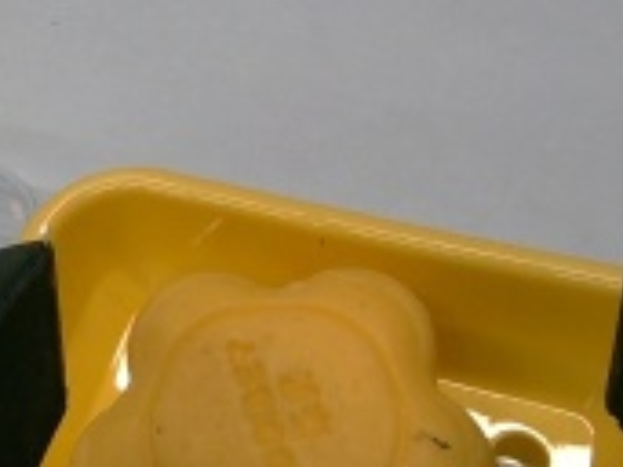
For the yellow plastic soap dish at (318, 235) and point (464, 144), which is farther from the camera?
point (464, 144)
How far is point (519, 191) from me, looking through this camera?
19.3 centimetres
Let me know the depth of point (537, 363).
15.0 centimetres
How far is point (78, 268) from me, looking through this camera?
15.5 centimetres
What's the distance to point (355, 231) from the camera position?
14.4 centimetres
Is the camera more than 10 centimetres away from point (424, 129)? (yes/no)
yes
